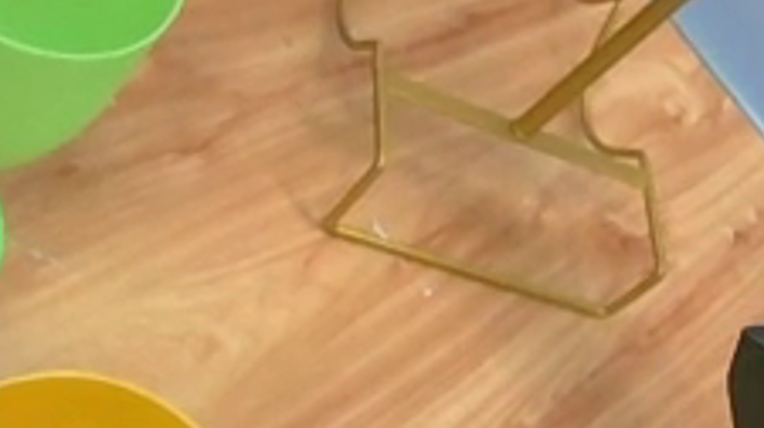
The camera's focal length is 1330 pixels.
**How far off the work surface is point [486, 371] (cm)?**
0

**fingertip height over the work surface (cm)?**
31

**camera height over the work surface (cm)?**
43

